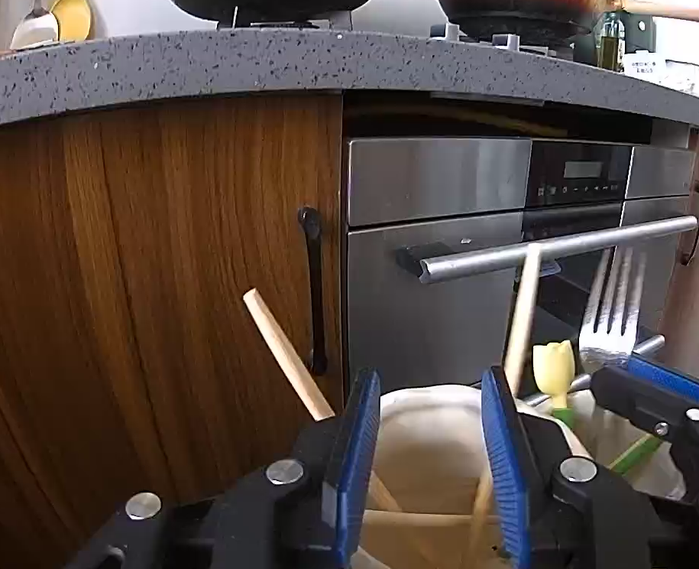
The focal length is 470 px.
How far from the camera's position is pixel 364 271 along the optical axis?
41.3 cm

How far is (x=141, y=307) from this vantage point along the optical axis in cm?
34.3

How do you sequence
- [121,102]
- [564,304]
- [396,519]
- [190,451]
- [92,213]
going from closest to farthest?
1. [396,519]
2. [121,102]
3. [92,213]
4. [190,451]
5. [564,304]

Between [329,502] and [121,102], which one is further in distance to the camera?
[121,102]

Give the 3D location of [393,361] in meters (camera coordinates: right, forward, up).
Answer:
(0.043, 0.469, -0.077)

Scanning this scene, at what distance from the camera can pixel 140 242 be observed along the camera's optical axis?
12.78 inches

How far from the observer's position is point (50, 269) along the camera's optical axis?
301mm

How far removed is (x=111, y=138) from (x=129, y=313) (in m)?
0.132

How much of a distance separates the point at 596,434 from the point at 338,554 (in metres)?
0.166

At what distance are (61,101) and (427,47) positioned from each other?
0.869 feet

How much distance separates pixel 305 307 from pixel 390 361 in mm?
117

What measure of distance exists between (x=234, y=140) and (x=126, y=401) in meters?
0.234

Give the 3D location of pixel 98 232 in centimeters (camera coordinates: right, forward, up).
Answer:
(-18.5, 30.8, 3.6)

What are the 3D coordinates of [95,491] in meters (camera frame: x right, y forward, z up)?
(-0.256, 0.382, -0.199)

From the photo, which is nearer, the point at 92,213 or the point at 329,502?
the point at 329,502

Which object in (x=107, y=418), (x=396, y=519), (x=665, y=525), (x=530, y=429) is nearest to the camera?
(x=665, y=525)

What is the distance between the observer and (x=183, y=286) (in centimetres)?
35.2

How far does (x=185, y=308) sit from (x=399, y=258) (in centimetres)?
19.3

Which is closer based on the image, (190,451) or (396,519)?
(396,519)

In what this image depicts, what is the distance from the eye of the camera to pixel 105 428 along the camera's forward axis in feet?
1.199

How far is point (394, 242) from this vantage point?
1.364 feet

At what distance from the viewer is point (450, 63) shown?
0.336 m

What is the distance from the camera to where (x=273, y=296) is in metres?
0.388
